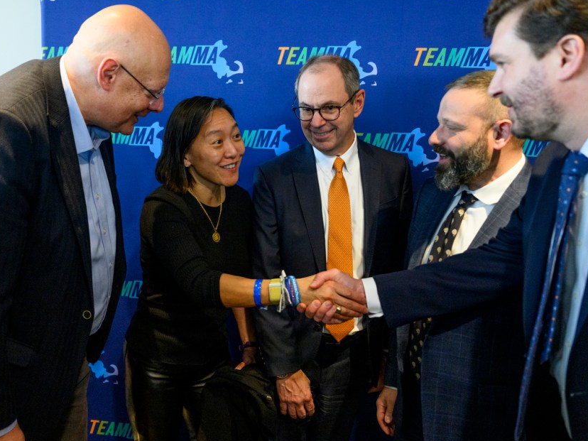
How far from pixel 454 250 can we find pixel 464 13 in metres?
1.43

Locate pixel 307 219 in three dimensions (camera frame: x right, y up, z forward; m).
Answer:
(0.06, 0.01, 2.59)

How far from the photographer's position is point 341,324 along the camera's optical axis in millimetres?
2590

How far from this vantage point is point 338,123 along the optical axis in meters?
2.61

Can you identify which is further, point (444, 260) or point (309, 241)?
point (309, 241)

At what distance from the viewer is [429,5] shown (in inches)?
116

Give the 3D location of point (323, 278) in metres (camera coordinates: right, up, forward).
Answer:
(0.12, -0.23, 2.34)

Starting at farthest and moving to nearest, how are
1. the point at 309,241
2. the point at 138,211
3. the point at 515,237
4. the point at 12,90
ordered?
the point at 138,211
the point at 309,241
the point at 515,237
the point at 12,90

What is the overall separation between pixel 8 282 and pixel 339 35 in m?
2.13

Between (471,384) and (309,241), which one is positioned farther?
(309,241)

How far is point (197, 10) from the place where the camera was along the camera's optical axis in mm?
3040

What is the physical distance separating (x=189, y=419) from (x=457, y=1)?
2443 mm

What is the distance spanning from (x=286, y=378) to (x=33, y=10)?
8.40ft

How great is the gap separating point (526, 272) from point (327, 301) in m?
0.87

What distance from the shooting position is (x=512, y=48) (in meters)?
1.54

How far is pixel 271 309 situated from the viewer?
8.37 feet

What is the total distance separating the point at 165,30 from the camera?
305 cm

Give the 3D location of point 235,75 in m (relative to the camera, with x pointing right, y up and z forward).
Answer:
(-0.32, 0.79, 3.08)

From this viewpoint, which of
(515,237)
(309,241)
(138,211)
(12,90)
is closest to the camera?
(12,90)

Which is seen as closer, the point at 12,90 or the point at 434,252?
the point at 12,90

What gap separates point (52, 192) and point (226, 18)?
177cm

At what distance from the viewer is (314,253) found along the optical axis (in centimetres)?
259

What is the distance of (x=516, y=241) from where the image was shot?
6.35 ft
